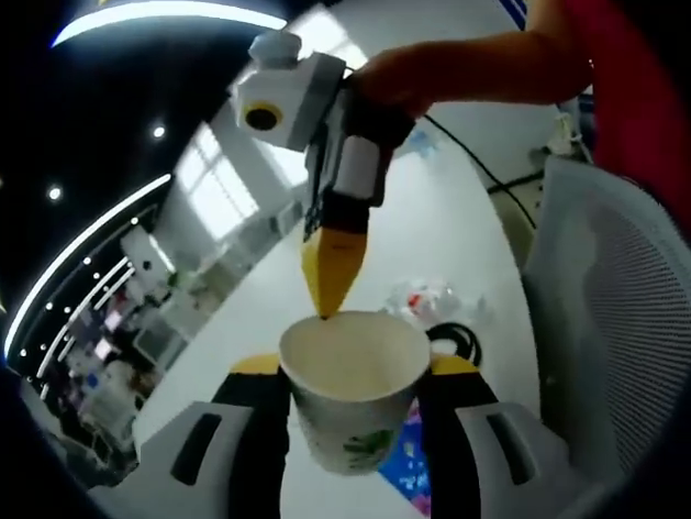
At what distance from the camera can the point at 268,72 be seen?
0.363 feet

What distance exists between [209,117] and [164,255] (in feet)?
11.962

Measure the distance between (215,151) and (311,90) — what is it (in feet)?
12.391

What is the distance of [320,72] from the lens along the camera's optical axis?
0.378ft

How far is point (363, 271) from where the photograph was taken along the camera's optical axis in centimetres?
59.5

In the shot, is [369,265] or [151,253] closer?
[369,265]

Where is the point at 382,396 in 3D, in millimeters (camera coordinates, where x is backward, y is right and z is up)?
(-68, 12, -46)

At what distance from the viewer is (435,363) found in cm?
9.0

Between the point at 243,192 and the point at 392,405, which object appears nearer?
the point at 392,405

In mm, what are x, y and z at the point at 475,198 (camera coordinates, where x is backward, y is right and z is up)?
(-579, 370, 174)

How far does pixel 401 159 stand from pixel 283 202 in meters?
1.940

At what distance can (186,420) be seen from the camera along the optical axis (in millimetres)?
44

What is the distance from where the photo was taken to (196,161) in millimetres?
3150

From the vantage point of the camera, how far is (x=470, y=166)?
0.803m

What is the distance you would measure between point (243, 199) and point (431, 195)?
3.254 meters

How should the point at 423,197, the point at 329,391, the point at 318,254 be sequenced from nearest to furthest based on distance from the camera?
the point at 329,391, the point at 318,254, the point at 423,197

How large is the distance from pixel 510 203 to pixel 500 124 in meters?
0.786

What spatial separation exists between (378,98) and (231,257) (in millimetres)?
3299

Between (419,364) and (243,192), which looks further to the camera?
(243,192)

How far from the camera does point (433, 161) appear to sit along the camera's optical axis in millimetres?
1166

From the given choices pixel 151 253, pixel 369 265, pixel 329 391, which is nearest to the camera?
pixel 329 391

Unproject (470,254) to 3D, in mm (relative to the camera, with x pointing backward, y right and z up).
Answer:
(-416, 248, 9)

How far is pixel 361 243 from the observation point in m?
0.126
